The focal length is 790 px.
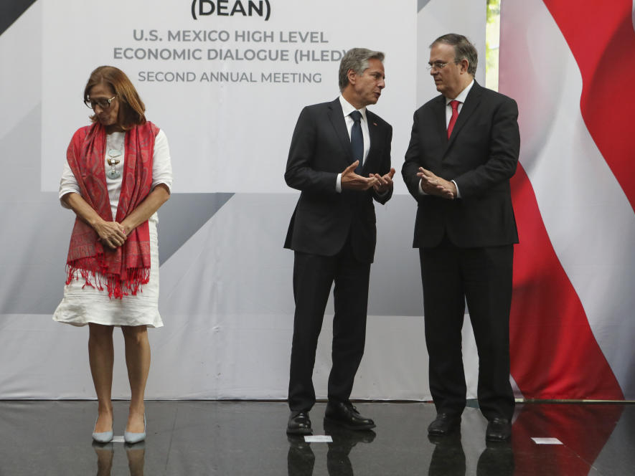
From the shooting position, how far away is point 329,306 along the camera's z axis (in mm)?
4481

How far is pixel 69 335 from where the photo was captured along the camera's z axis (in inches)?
172

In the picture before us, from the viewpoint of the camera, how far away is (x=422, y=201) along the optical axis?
369cm

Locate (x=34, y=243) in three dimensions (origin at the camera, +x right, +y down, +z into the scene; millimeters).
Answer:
(-1557, 30, 4348)

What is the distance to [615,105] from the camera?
14.7 feet

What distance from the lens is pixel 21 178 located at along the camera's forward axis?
4332 millimetres

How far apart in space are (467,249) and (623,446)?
1.10 metres

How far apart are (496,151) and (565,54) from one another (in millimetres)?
1308

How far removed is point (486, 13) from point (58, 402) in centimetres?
318

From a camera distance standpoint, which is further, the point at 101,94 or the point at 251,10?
the point at 251,10

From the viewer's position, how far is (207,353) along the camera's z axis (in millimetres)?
4393

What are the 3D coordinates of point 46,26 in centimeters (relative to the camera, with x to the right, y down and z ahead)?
(-148, -116, 432)

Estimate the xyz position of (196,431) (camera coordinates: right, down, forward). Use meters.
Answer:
(-0.56, 0.90, 3.67)

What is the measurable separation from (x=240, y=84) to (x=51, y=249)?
1382 millimetres

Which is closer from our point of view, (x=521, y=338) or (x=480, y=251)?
(x=480, y=251)

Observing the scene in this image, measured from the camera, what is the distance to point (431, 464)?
124 inches

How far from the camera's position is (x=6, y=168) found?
14.2 feet

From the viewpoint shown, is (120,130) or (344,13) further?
(344,13)

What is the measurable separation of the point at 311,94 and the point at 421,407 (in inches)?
72.2

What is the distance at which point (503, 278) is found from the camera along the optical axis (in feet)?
11.8

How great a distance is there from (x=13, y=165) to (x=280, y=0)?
173 centimetres
